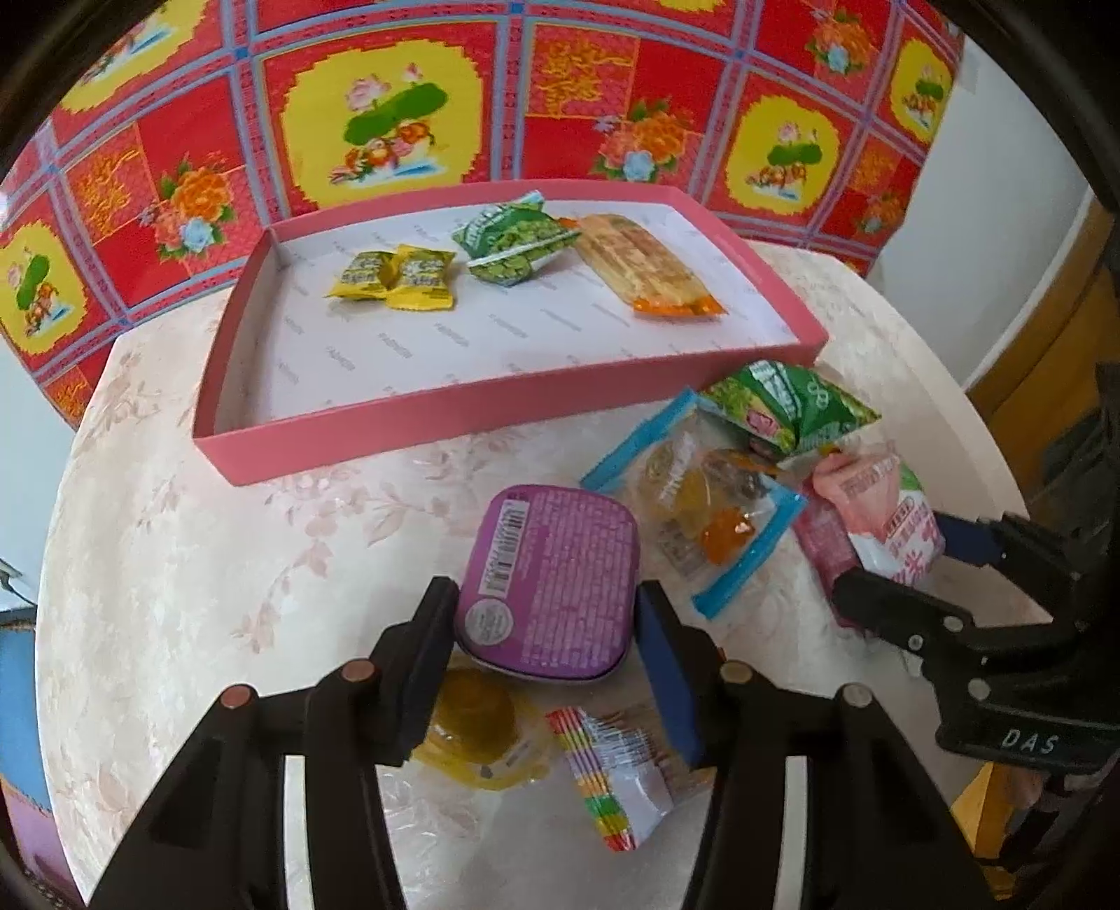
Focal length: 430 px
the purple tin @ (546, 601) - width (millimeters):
44
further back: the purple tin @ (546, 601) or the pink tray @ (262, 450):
pink tray
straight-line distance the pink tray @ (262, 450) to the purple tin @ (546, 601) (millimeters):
109
